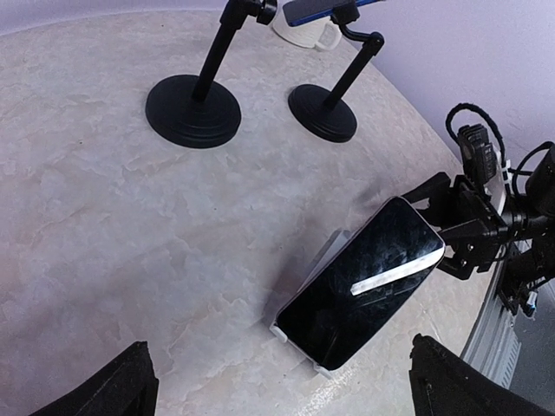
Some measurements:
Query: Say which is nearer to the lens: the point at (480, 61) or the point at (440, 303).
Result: the point at (440, 303)
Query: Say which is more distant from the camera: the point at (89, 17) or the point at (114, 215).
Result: the point at (89, 17)
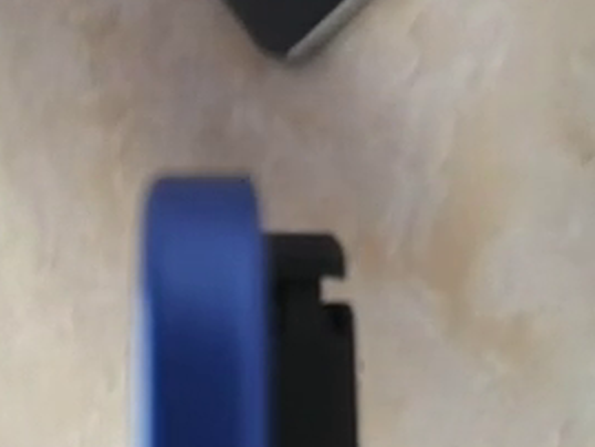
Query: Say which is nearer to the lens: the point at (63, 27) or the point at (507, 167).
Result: the point at (507, 167)
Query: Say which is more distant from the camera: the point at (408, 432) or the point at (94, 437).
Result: the point at (94, 437)
